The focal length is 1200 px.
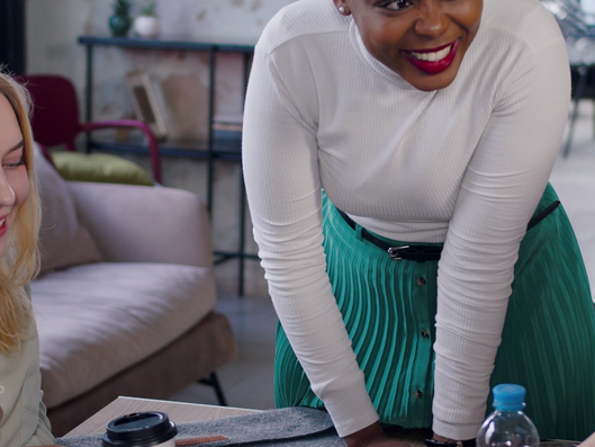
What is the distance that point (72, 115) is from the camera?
4699mm

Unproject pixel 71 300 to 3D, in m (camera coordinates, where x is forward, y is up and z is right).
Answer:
(3.40, -0.22, -0.64)

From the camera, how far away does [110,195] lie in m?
3.87

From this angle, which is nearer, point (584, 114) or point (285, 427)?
point (285, 427)

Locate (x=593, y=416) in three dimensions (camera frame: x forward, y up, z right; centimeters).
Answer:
(182, -29, 45)

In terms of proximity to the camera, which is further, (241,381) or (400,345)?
(241,381)

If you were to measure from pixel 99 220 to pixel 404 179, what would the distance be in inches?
91.7

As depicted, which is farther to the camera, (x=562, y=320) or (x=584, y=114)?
(x=584, y=114)

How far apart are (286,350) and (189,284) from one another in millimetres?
1807

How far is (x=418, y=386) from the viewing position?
176 cm

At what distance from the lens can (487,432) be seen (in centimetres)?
146

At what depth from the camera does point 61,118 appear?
465cm

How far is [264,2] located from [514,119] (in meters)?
3.30

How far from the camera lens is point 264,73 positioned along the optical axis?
171 cm

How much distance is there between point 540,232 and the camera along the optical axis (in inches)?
71.3

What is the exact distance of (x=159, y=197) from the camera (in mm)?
3831

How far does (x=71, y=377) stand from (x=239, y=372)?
1.21 m

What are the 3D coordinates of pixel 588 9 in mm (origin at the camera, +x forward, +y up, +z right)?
(8836, 1555, 2125)

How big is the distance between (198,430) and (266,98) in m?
0.49

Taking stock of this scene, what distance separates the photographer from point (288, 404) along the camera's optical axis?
6.23 feet

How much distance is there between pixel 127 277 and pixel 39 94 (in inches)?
48.9

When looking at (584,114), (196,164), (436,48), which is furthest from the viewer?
(584,114)

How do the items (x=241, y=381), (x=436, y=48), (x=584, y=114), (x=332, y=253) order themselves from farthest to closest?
1. (x=584, y=114)
2. (x=241, y=381)
3. (x=332, y=253)
4. (x=436, y=48)
